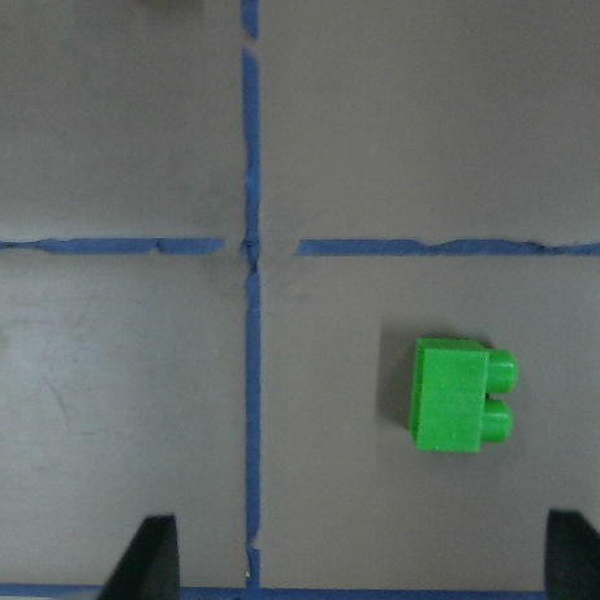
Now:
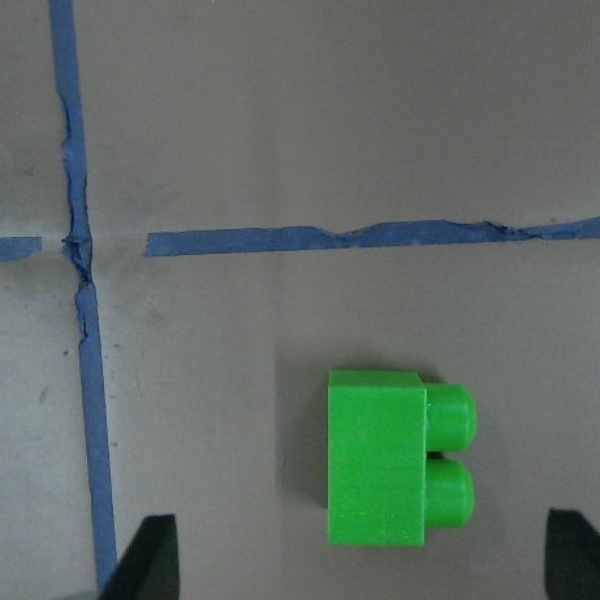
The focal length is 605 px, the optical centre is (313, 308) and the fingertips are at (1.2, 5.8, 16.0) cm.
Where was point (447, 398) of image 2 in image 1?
[500, 359]
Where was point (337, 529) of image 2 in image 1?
[423, 439]
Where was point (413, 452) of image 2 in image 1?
[476, 392]
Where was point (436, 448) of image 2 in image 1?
[490, 391]
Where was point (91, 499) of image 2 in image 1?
[246, 418]
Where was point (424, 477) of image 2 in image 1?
[482, 408]
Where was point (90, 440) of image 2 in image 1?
[248, 379]
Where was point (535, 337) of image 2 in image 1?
[557, 320]
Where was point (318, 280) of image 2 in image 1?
[414, 276]
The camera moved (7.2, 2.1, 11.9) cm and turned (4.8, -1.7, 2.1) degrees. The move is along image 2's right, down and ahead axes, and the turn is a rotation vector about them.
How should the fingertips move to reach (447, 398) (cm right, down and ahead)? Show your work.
Same point in image 1: (500, 359)
Lens distortion: small
Corrected for the turn = (500, 359) rotated by (-4.8, 1.7, -2.1) degrees = (525, 404)
Disparity in x = 525 - 447 = 78 px
Pixels from centre = 525 - 313 = 212 px
Depth = (focal length · move right - pixels from centre · move ahead) / disparity = (605 · 7.2 - 212 · 11.9) / 78 = (4356 - 2522.8) / 78 = 1833.2 / 78 = 23.5 cm
Right of the camera = (x - centre x) · depth / focal length = (447 - 313) · 23.5 / 605 = 5.2 cm
Down from the camera = (y - centre y) · depth / focal length = (398 - 308) · 23.5 / 605 = 3.5 cm
From the fingertips = (right, down, depth) - fingertips = (5.2, 3.5, 23.5) - (1.2, 5.8, 16.0) = (4.0, -2.3, 7.5) cm
Would closing now pinch that exact spot? no
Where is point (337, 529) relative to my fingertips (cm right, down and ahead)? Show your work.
Same point in image 1: (423, 439)
Lens distortion: small
Corrected for the turn = (423, 439) rotated by (-4.8, 1.7, -2.1) degrees = (450, 490)
Disparity in x = 450 - 337 = 113 px
Pixels from centre = 450 - 313 = 137 px
Depth = (focal length · move right - pixels from centre · move ahead) / disparity = (605 · 7.2 - 137 · 11.9) / 113 = (4356 - 1630.3) / 113 = 2725.7 / 113 = 24.1 cm
Right of the camera = (x - centre x) · depth / focal length = (337 - 313) · 24.1 / 605 = 1.0 cm
Down from the camera = (y - centre y) · depth / focal length = (529 - 308) · 24.1 / 605 = 8.8 cm
From the fingertips = (right, down, depth) - fingertips = (1.0, 8.8, 24.1) - (1.2, 5.8, 16.0) = (-0.2, 3.0, 8.1) cm
Would closing now pinch that exact spot? no
